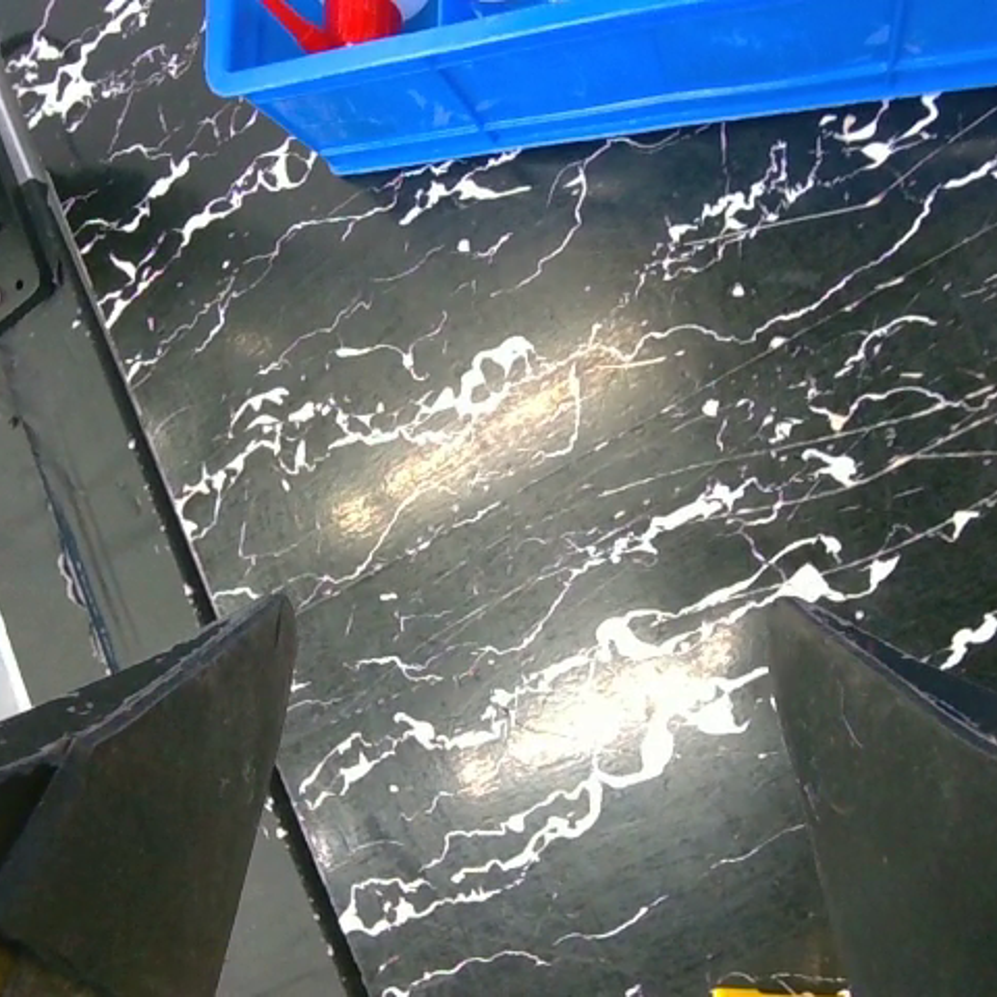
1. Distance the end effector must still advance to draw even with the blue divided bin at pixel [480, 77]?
About 23.8 cm, forward only.
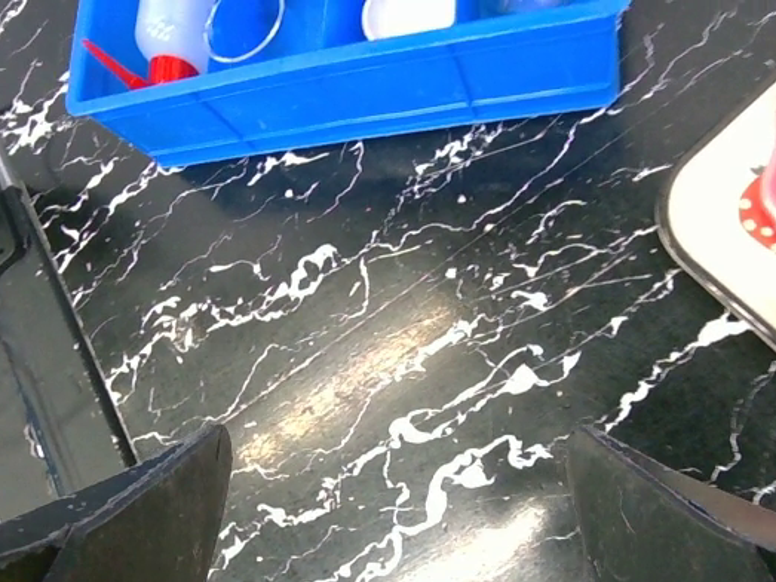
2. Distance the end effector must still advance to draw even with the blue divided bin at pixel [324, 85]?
About 26.5 cm, forward only.
